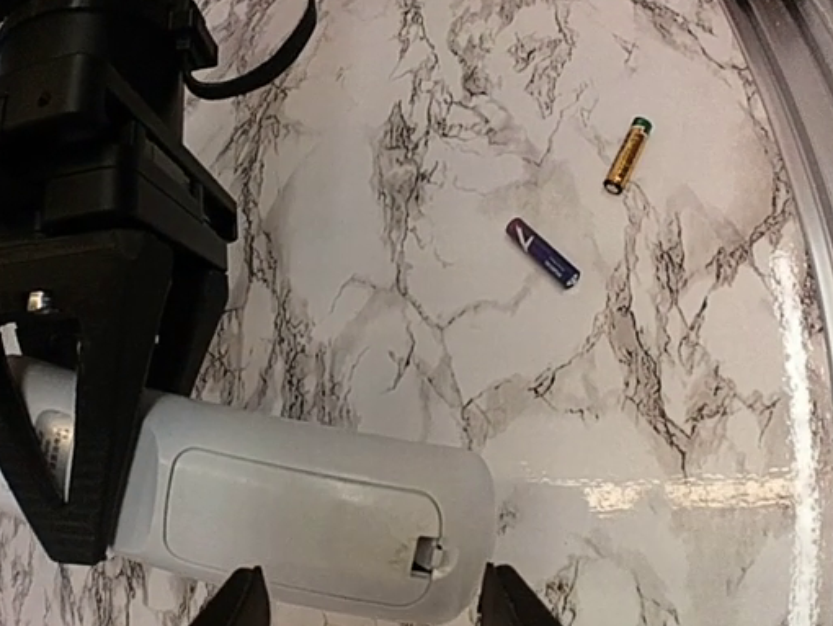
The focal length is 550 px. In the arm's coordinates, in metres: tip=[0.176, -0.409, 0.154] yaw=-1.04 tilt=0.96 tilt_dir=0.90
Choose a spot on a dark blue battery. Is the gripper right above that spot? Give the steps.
Dark blue battery: at (543, 255)
Where the gripper would land: (420, 586)
Gap right in the image ≈ 0.022 m
Gap up in the image ≈ 0.133 m
Image right, in the arm's axes = (cos(yaw), sin(yaw)) = (cos(-1.04), sin(-1.04)) = (0.506, -0.862)
Image up, in the arm's axes = (-sin(yaw), cos(yaw)) = (0.862, 0.506)
Move = gap right × image right + gap up × image up = 0.022 × (0.506, -0.862) + 0.133 × (0.862, 0.506) = (0.126, 0.048) m
New position = tip + move = (0.176, -0.409) + (0.126, 0.048) = (0.302, -0.361) m
Length of the move = √(0.126² + 0.048²) = 0.135 m
Lined up (within 0.02 m)? 0.135 ≥ 0.02, so no
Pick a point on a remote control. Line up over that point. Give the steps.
Remote control: at (309, 517)
Where the gripper would land: (420, 586)
Gap right in the image ≈ -0.019 m
Gap up in the image ≈ 0.016 m
Image right, in the arm's axes = (cos(yaw), sin(yaw)) = (cos(-1.04), sin(-1.04)) = (0.506, -0.862)
Image up, in the arm's axes = (-sin(yaw), cos(yaw)) = (0.862, 0.506)
Move = gap right × image right + gap up × image up = -0.019 × (0.506, -0.862) + 0.016 × (0.862, 0.506) = (0.004, 0.024) m
New position = tip + move = (0.176, -0.409) + (0.004, 0.024) = (0.180, -0.385) m
Length of the move = √(0.004² + 0.024²) = 0.024 m
Lined up to begin with (within 0.02 m)? 0.024 ≥ 0.02, so no
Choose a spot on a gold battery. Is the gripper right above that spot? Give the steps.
Gold battery: at (631, 152)
Where the gripper would land: (420, 586)
Gap right in the image ≈ 0.076 m
Gap up in the image ≈ 0.177 m
Image right, in the arm's axes = (cos(yaw), sin(yaw)) = (cos(-1.04), sin(-1.04)) = (0.506, -0.862)
Image up, in the arm's axes = (-sin(yaw), cos(yaw)) = (0.862, 0.506)
Move = gap right × image right + gap up × image up = 0.076 × (0.506, -0.862) + 0.177 × (0.862, 0.506) = (0.191, 0.024) m
New position = tip + move = (0.176, -0.409) + (0.191, 0.024) = (0.367, -0.385) m
Length of the move = √(0.191² + 0.024²) = 0.193 m
Lined up (within 0.02 m)? 0.193 ≥ 0.02, so no
